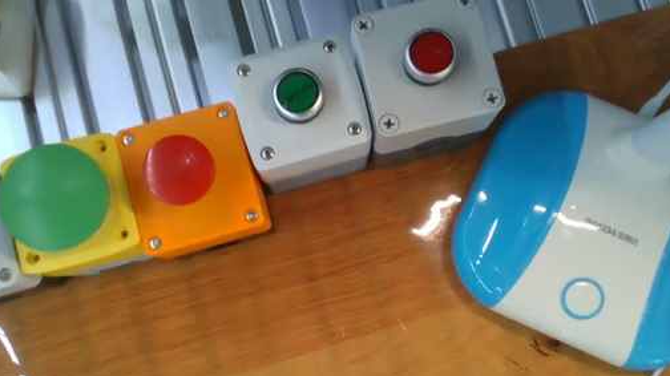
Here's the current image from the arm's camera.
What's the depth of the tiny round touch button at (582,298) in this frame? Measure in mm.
I'd estimate 375 millimetres.

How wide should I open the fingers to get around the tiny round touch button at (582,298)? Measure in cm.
It's about 2.5 centimetres across.

